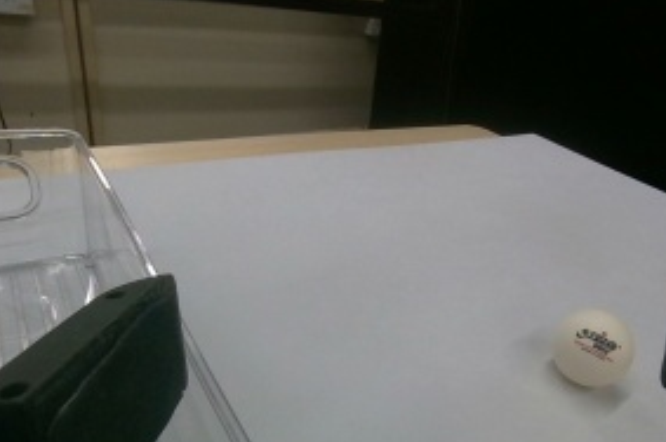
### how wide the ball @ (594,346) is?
4 cm

